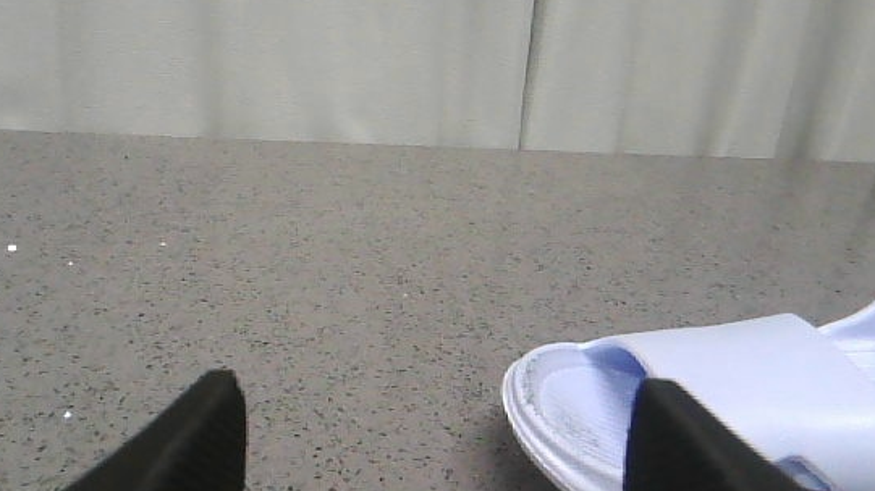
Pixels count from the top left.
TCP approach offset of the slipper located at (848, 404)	12.8 cm
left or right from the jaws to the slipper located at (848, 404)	Right
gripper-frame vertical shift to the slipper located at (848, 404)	Down: 8.5 cm
